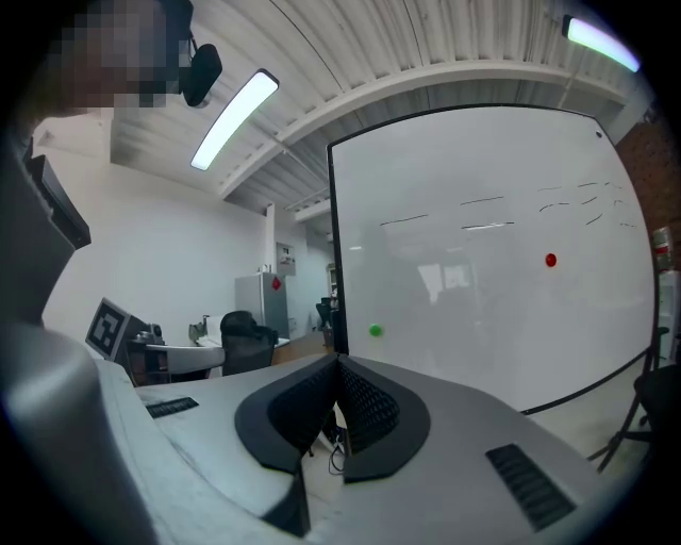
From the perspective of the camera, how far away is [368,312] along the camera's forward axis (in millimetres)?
497

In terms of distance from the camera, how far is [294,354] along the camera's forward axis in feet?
4.525

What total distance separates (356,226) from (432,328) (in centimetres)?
40.1

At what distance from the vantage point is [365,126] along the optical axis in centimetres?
181.0

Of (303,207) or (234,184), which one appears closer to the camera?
(234,184)

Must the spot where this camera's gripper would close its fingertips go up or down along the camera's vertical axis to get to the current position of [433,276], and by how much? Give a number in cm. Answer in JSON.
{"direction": "up", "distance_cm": 4.2}

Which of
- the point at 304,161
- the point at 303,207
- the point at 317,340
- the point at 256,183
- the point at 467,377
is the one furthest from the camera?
the point at 303,207

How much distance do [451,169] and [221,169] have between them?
11.208 ft

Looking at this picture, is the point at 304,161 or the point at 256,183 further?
the point at 256,183

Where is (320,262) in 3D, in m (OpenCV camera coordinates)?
(-0.579, -0.308, 4.957)

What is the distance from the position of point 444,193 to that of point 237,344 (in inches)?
62.60

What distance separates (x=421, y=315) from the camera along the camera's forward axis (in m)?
0.425

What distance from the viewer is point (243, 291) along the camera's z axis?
2.607 meters

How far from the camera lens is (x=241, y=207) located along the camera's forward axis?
3.078m

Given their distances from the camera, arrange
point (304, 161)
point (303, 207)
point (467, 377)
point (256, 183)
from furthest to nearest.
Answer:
point (303, 207), point (256, 183), point (304, 161), point (467, 377)

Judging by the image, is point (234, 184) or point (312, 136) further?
point (234, 184)

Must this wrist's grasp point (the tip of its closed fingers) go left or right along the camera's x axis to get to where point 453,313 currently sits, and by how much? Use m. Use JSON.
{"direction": "right", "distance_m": 0.326}

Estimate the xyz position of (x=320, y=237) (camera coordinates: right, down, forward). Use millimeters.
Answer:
(-611, -1129, 5181)

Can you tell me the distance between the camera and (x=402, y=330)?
1.461 ft

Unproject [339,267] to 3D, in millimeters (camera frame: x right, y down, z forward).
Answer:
(2, -16, 576)

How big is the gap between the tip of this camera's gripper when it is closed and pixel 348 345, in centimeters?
45.8

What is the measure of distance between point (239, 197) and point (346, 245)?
12.363 ft

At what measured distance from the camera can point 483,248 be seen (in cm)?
36.1

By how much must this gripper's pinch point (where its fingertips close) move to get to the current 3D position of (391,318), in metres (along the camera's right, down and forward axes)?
(0.163, 0.088, 0.357)

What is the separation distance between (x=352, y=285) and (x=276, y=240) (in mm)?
3474

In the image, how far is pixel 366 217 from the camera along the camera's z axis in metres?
0.525

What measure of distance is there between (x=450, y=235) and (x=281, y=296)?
9.293 feet
